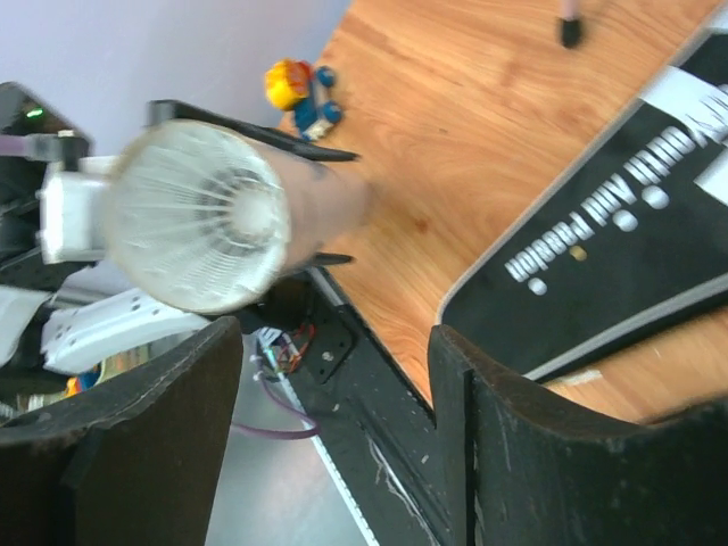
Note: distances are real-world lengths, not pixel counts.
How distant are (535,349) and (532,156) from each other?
173 mm

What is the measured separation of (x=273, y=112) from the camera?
0.754m

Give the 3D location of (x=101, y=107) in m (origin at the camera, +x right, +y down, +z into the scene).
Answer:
(-0.346, -0.218, 0.630)

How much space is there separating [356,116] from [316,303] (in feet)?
0.786

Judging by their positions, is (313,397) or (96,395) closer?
(96,395)

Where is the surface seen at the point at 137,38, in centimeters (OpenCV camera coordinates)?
(-28.8, -29.7, 60.5)

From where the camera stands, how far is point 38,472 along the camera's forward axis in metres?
0.053

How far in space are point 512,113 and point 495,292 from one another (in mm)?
176

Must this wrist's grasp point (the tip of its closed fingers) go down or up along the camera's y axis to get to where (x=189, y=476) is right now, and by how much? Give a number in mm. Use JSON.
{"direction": "down", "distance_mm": 25}

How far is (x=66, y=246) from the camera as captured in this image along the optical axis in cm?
22.9

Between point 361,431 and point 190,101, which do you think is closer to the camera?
point 361,431

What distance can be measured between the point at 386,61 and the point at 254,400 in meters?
0.453

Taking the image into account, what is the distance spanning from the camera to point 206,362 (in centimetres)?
11.0

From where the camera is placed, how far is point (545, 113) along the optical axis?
433 millimetres

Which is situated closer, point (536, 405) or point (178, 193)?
point (536, 405)

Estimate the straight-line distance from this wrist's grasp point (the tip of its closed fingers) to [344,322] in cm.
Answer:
38.8

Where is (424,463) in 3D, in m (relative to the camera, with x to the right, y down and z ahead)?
(0.054, 0.169, 0.434)

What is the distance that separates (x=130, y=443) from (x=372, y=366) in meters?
0.433

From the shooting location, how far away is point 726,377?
30.6 cm

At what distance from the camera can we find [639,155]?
0.352 metres

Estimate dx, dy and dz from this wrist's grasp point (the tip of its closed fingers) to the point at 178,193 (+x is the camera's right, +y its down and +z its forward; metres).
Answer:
(-0.057, -0.046, 0.024)

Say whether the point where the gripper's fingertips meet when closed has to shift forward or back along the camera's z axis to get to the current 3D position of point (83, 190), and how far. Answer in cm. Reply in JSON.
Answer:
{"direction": "forward", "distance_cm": 7.6}

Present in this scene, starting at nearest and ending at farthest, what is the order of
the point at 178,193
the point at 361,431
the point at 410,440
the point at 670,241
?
the point at 178,193 < the point at 670,241 < the point at 410,440 < the point at 361,431

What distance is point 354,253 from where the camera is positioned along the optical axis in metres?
0.557

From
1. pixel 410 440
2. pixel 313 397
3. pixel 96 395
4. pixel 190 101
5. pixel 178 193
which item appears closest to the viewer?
pixel 96 395

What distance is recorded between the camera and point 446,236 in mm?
476

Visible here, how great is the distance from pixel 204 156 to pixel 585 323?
0.957 ft
